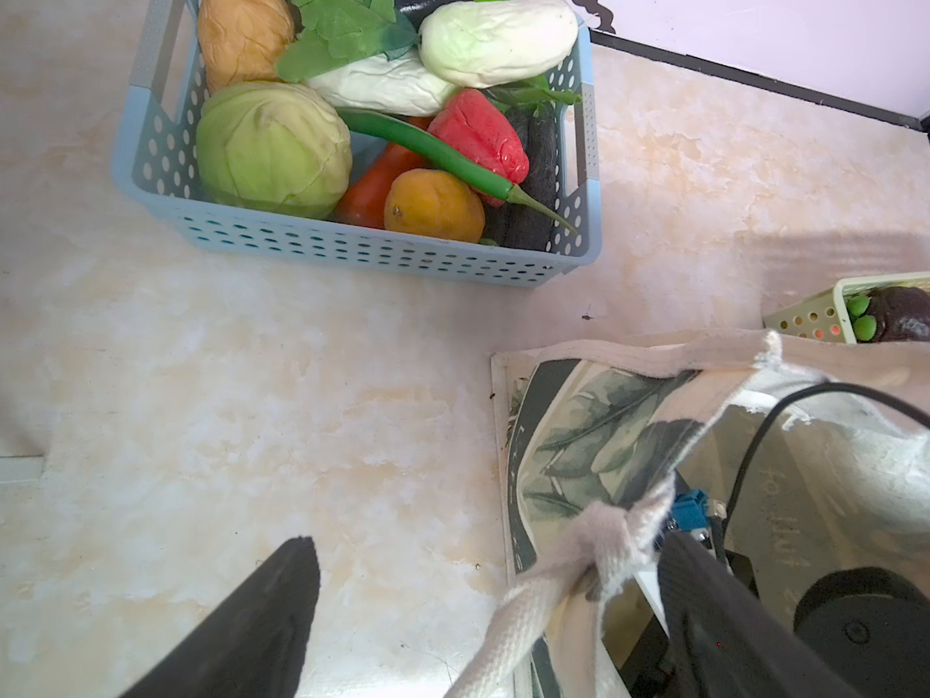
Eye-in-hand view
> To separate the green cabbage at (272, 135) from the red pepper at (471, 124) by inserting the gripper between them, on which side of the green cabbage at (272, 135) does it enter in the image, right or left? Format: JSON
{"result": "right"}
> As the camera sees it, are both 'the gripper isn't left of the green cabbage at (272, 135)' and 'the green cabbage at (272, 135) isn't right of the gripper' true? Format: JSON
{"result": "yes"}
